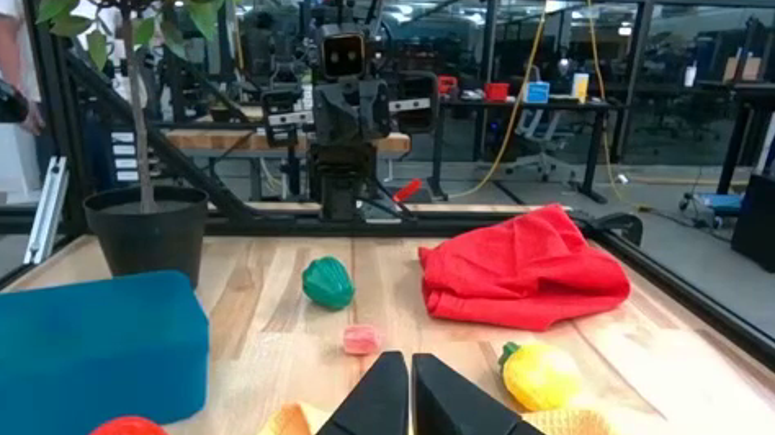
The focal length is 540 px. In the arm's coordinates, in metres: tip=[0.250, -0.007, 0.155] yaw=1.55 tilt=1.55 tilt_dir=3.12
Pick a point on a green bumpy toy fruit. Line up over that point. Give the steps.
Green bumpy toy fruit: at (327, 280)
Going straight down, the gripper lands: below the image
Offset right in the image ≈ -0.047 m
Offset up in the image ≈ 0.390 m
Image right, in the arm's axes = (cos(yaw), sin(yaw)) = (cos(1.55), sin(1.55)) = (0.021, 1.000)
Image up, in the arm's axes = (-sin(yaw), cos(yaw)) = (-1.000, 0.021)
Move = offset right × image right + offset up × image up = -0.047 × (0.021, 1.000) + 0.390 × (-1.000, 0.021) = (-0.391, -0.039) m
New position = tip + move = (0.250, -0.007) + (-0.391, -0.039) = (-0.141, -0.046) m
Length of the move = √((-0.391)² + (-0.039)²) = 0.393 m
Lined up before moving (within 0.02 m)? 0.393 ≥ 0.02, so no
